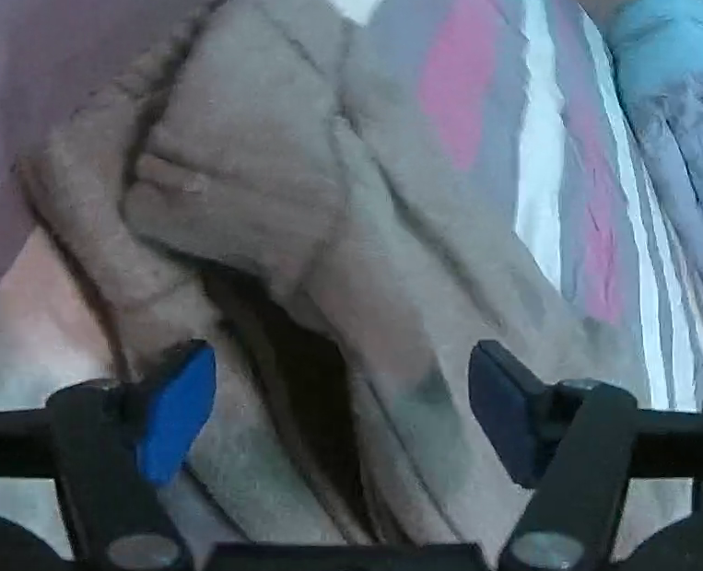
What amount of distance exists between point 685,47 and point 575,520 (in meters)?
1.073

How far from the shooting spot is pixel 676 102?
88.1cm

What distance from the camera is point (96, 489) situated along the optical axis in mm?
75

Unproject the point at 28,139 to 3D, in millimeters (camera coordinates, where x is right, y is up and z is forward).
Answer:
(-77, 33, 148)

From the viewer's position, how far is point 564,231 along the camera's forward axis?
1.533 feet

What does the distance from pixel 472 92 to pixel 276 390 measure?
30.7cm

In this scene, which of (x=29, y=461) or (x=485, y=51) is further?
(x=485, y=51)

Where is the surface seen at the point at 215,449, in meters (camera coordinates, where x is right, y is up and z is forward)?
(-0.032, -0.040, 0.159)

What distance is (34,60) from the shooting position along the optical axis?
15.5cm

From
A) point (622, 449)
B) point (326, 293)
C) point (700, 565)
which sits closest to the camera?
point (700, 565)

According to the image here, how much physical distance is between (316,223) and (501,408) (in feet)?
0.191

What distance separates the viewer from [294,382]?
0.589ft

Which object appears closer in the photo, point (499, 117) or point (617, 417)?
point (617, 417)

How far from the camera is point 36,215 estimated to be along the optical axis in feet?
0.477

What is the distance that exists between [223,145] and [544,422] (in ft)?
0.302

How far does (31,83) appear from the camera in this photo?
6.03 inches

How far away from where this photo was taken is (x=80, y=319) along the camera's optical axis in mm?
148

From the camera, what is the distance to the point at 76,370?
5.61 inches

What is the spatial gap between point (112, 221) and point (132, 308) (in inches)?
0.81

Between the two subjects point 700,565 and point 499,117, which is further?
point 499,117

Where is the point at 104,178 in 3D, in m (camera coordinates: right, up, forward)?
(-0.058, 0.024, 0.154)

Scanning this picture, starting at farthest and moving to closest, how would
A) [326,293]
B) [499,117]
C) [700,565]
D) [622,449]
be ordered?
[499,117] > [326,293] > [622,449] > [700,565]

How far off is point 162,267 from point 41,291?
0.029 m
